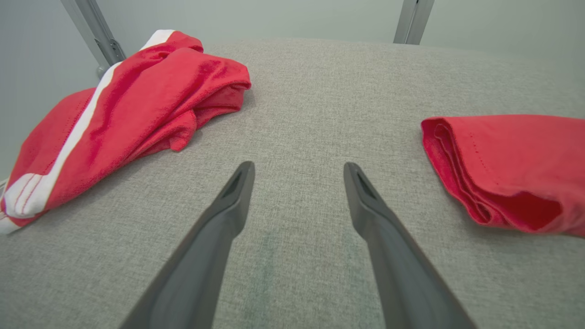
Q: Estimate how far from the lens the surface at (x=179, y=71) is. Use inches. Roughly is fine. Answer in a sentence.
A: The camera sees the surface at (x=179, y=71) at a depth of 8 inches.
Q: For the surface at (x=501, y=20) and the surface at (x=117, y=90), which is farther from the camera? Answer in a sentence.
A: Ranking the surface at (x=501, y=20) and the surface at (x=117, y=90) by depth, the farther comes out as the surface at (x=501, y=20).
Q: Estimate how far from the lens the surface at (x=367, y=123) is. Use inches. Roughly is fine. Answer in a sentence.
A: The surface at (x=367, y=123) sits 8 inches from the camera.
Q: Is the surface at (x=484, y=254) or the surface at (x=94, y=176) the nearer one? Answer in a sentence.
A: In the depth comparison of the surface at (x=484, y=254) and the surface at (x=94, y=176), the closer one is the surface at (x=484, y=254).
Q: Distance of the surface at (x=342, y=273) from the lens (inches)? Roughly is fine. Answer in a sentence.
A: The camera is separated from the surface at (x=342, y=273) by 5 inches.
Q: Please estimate how far the surface at (x=179, y=71) lies from the surface at (x=342, y=273). Use inches. Roughly is fine. Answer in a sentence.
A: The distance of the surface at (x=179, y=71) from the surface at (x=342, y=273) is about 8 inches.
